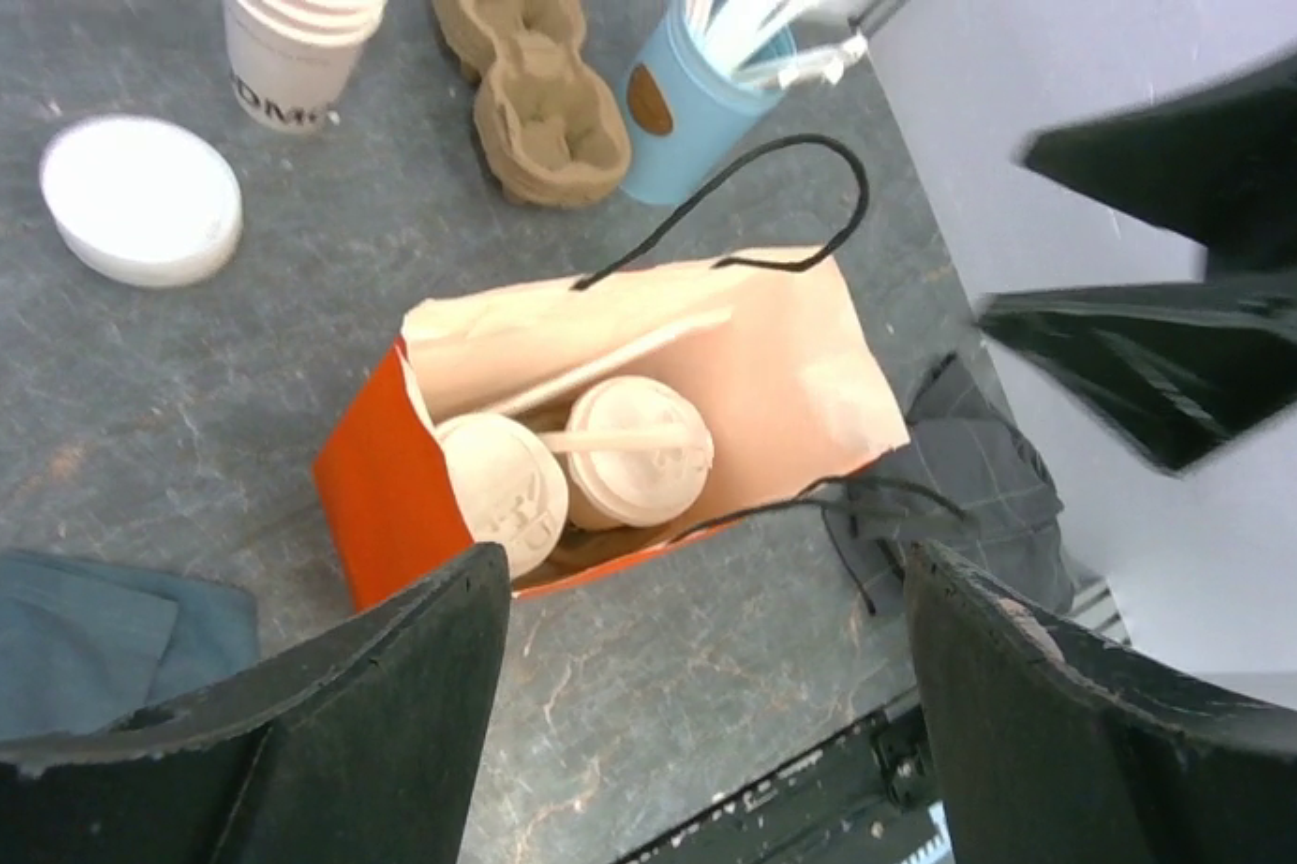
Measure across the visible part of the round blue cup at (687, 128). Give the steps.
Physical size ≈ 9.6 cm
Edge pixels: (628, 73), (720, 158)
Size in pixels = √((720 - 628)² + (158 - 73)²) = 125 px
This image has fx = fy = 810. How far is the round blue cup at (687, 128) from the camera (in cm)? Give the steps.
Distance from the camera = focal length · physical size / size in pixels = 810 · 9.6 / 125 = 62.2 cm
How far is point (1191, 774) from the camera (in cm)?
5.9
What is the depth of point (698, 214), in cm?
73.9
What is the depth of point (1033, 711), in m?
0.088
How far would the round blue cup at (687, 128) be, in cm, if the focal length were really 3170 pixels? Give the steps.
Distance from the camera = focal length · physical size / size in pixels = 3170 · 9.6 / 125 = 243.5 cm
